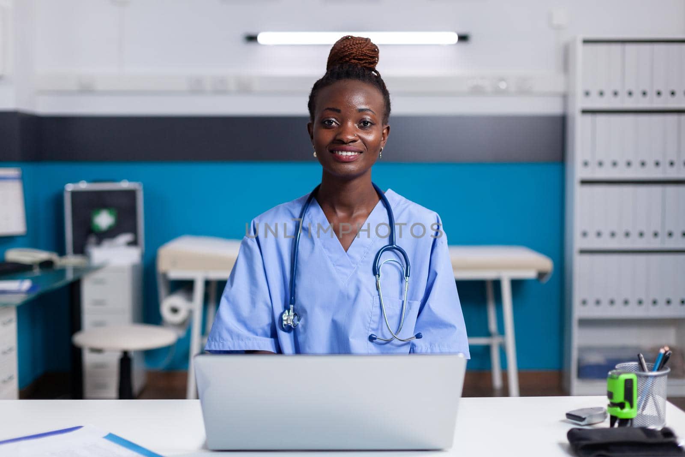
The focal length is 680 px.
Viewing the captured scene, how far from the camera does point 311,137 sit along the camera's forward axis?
1406 mm

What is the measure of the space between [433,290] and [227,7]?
256 centimetres

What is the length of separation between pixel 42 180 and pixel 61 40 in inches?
27.9

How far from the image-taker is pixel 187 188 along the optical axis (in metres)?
3.50

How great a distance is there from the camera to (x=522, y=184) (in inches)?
138

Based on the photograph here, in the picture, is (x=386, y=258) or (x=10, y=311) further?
(x=10, y=311)

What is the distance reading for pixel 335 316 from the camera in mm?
1349

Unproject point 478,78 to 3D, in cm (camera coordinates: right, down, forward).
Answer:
(68, -75, 341)

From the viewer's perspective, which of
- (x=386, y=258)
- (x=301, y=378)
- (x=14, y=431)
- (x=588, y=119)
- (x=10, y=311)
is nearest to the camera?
(x=301, y=378)

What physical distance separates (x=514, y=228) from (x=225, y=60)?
1714mm

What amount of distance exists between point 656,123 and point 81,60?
113 inches

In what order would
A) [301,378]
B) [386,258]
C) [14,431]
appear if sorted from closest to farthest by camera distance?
[301,378] < [14,431] < [386,258]

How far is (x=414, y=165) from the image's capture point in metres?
3.50

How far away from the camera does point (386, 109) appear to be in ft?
4.73

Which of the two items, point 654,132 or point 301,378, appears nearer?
point 301,378

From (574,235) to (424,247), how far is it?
215 centimetres

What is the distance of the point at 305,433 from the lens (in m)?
0.96

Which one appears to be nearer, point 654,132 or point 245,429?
point 245,429

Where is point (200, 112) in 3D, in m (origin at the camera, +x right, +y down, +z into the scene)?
(-0.72, -0.59, 3.46)

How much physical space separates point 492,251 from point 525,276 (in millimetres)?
247

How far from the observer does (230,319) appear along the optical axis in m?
1.33

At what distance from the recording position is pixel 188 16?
344 centimetres

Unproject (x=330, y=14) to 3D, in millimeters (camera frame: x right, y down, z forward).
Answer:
(-61, -1075, 3422)
